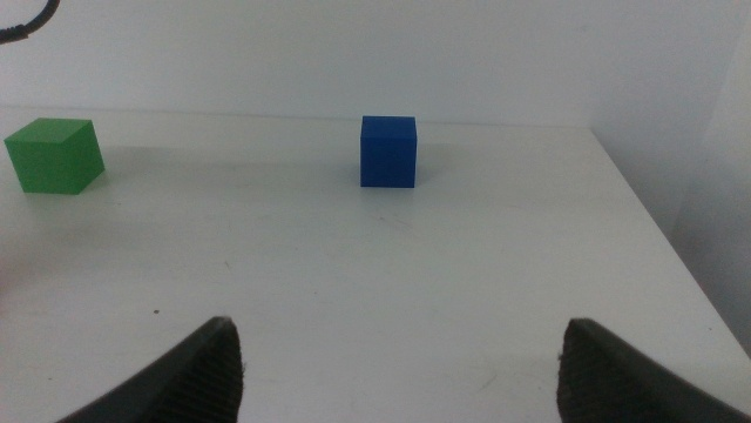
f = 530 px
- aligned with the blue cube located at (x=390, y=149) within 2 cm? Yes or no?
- no
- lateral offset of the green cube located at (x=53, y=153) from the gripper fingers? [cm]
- 28 cm to the left to line up with the green cube located at (x=53, y=153).
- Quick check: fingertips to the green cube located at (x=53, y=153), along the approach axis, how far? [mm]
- 341 mm.
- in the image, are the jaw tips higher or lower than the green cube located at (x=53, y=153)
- The jaw tips are lower in the image.
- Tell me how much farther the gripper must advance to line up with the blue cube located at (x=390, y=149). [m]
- 0.36 m along the approach axis.
